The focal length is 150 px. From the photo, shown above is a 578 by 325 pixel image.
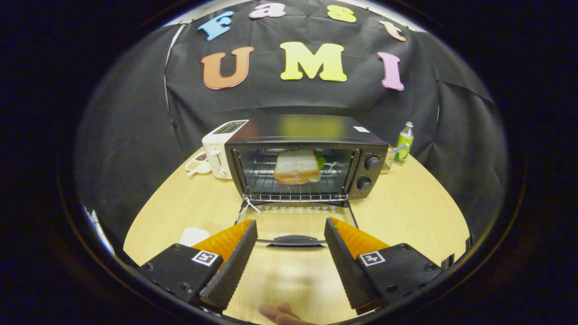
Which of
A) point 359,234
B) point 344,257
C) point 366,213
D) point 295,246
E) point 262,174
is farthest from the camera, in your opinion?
point 262,174

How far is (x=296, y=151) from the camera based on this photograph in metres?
0.381

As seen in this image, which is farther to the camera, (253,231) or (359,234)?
(253,231)

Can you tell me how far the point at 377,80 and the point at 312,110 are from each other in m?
0.451

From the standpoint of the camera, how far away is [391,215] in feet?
0.959

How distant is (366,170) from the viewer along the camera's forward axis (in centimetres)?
27.4

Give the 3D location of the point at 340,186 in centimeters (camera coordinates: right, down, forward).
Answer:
(11.3, 5.0, 33.7)

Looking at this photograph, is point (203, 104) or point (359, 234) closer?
point (359, 234)

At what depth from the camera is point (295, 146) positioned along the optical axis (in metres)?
0.251

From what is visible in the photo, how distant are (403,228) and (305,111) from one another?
70.1 cm

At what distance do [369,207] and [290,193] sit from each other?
0.662ft

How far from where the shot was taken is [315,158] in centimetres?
33.9

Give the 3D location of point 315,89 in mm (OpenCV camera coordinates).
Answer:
(119, -461, 649)

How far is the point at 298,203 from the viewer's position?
0.351 metres

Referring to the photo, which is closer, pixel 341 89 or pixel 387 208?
pixel 387 208

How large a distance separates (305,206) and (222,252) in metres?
0.279

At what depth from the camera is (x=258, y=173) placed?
0.390m

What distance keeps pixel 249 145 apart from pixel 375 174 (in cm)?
26.0

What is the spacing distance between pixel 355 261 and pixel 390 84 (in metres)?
0.961

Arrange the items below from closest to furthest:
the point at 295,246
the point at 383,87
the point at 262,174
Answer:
the point at 295,246 → the point at 262,174 → the point at 383,87

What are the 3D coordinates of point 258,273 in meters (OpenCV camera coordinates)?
(-0.062, 0.216, 0.194)

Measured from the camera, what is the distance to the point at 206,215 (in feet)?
0.992

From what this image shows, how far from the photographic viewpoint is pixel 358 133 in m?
0.283
